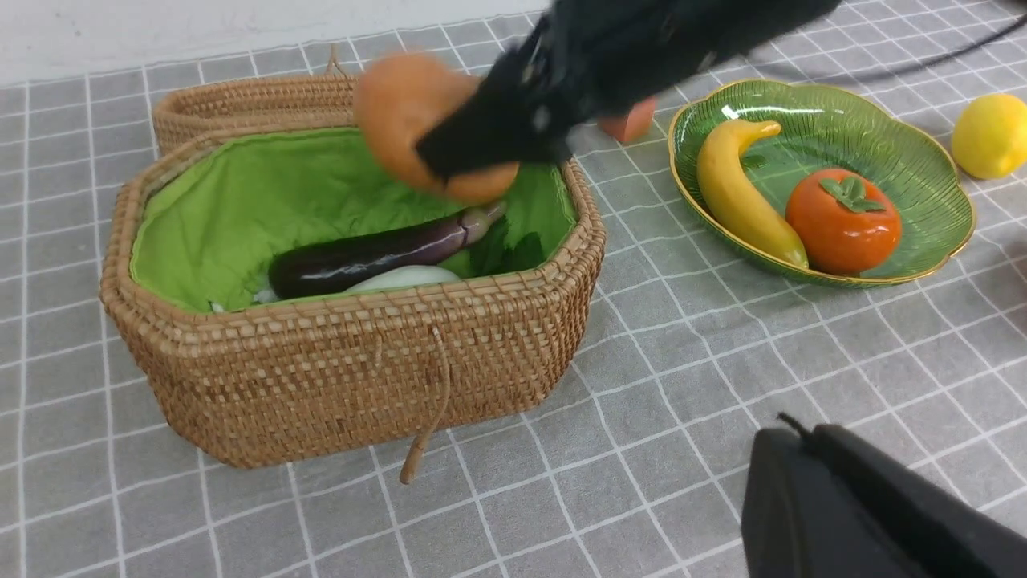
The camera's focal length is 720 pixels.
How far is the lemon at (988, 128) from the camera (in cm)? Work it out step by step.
Actual span: about 8.0 cm
Edges: (988, 95), (988, 180)
Span in the image = 180 - 95 = 85 px
Distance from the camera = focal length * actual span / span in the image = 720 * 8.0 / 85 = 67.8 cm
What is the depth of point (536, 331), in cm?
40.1
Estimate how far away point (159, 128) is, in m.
0.535
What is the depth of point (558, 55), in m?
0.305
